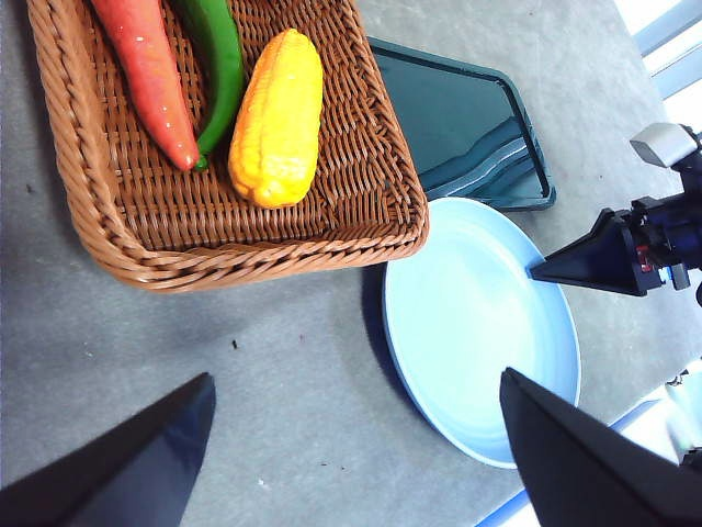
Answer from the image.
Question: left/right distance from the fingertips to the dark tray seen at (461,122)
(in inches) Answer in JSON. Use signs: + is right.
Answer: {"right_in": 4}

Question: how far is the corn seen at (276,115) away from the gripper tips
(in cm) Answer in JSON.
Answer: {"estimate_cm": 19}

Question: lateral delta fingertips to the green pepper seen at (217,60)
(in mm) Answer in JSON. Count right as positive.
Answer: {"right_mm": -84}

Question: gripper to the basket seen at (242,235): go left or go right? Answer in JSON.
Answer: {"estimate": "left"}

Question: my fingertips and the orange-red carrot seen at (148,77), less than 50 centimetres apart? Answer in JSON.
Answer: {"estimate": true}

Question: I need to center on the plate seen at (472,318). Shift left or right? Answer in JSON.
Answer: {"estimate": "right"}

